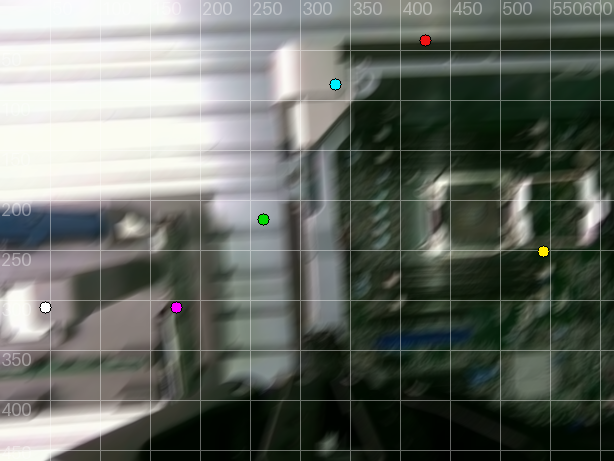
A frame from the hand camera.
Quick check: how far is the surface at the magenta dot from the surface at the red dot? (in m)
0.255 m

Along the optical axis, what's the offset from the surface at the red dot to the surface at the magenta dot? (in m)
0.093 m

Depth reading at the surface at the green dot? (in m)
0.376 m

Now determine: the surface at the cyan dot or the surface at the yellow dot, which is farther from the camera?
the surface at the yellow dot

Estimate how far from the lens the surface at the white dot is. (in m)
0.229 m

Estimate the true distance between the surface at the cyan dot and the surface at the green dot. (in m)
0.192 m

